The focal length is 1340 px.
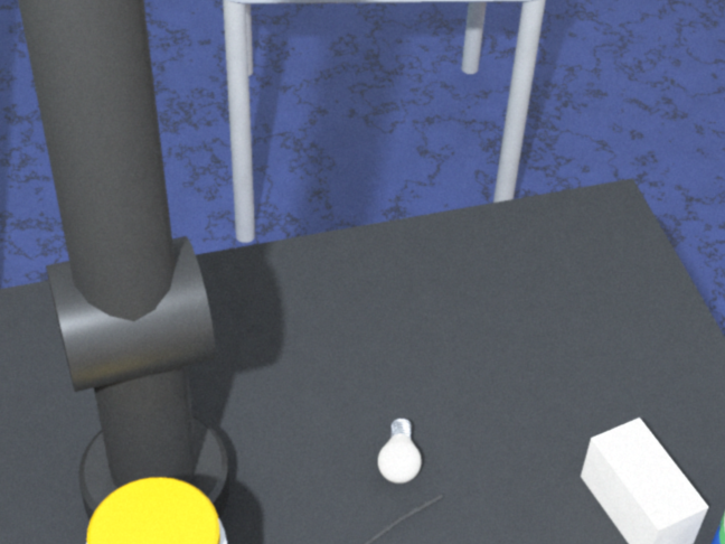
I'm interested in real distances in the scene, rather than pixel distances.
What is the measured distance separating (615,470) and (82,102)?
444 millimetres

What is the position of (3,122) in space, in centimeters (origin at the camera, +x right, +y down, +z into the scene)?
(-57.0, -23.7, 215.0)

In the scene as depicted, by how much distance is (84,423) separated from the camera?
958 millimetres

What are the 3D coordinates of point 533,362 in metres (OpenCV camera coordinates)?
(0.128, 0.068, 1.008)

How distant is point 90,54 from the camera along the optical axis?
620mm

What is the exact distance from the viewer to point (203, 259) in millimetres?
1068

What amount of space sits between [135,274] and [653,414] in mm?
434

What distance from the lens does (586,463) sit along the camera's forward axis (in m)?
0.924

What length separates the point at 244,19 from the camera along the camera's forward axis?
1700mm

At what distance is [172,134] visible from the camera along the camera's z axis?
84.42 inches

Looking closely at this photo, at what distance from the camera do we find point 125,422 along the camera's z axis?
0.812m

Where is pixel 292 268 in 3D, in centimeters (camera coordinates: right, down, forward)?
(-5.5, -0.3, 106.5)

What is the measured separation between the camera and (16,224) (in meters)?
2.001

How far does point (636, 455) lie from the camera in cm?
89.6
